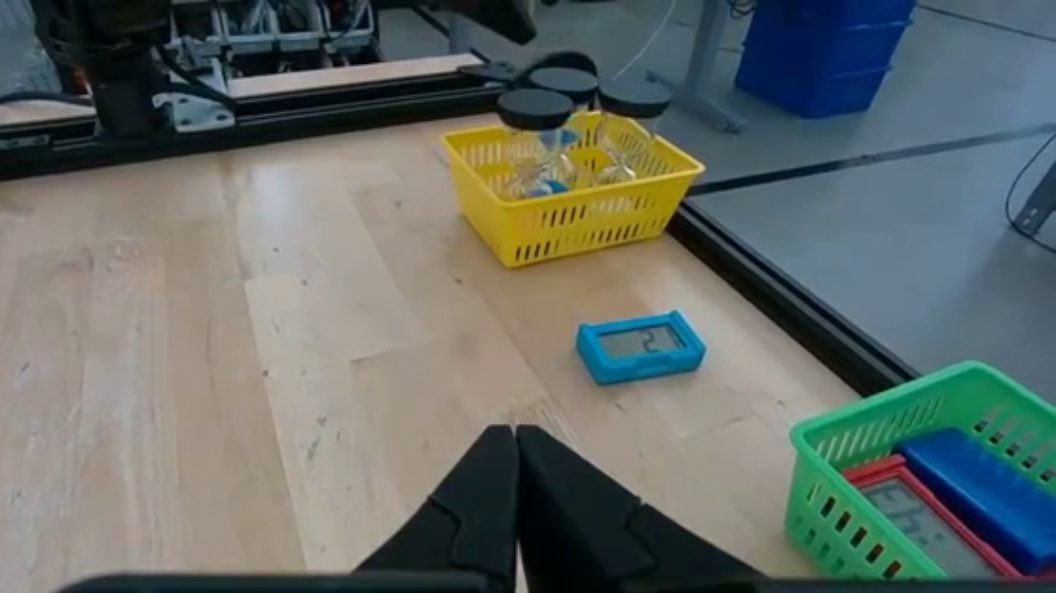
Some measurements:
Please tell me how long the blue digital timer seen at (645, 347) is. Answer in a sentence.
At full length, the blue digital timer seen at (645, 347) measures close to 2.6 in.
